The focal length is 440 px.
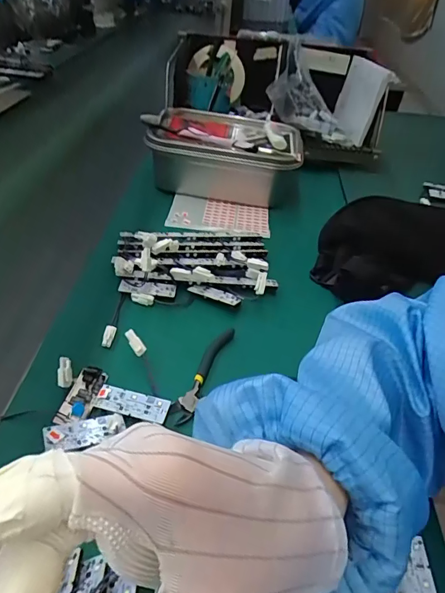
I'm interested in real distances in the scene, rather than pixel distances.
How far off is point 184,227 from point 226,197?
0.352 feet

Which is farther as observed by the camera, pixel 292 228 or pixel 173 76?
pixel 173 76

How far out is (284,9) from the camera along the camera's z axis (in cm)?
210.6

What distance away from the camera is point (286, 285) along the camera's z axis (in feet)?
1.833

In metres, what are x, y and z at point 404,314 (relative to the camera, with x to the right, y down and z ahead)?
(0.133, 0.013, 0.322)

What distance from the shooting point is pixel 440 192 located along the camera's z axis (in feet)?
2.522

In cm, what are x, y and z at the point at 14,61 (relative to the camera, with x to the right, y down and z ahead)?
(-51.7, -58.4, 109.5)

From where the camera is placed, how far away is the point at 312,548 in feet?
0.508

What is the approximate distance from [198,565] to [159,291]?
1.295ft

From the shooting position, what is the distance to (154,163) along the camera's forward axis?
2.229 ft

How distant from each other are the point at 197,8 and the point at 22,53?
5.177 ft

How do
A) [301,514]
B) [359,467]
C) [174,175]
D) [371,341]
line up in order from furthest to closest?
[174,175]
[371,341]
[359,467]
[301,514]

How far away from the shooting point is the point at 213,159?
651 mm

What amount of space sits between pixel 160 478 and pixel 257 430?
9.0 cm

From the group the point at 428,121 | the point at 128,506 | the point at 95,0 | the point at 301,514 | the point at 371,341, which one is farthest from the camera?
the point at 95,0

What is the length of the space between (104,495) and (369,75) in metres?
0.975

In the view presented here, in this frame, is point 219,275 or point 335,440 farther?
point 219,275

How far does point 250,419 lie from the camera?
0.215 metres

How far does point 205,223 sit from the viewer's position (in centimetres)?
65.7

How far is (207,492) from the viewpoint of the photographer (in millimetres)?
135

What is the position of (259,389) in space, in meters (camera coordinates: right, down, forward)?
(0.018, 0.045, 0.215)

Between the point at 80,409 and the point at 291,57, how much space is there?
0.785 metres

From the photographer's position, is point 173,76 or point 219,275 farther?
point 173,76
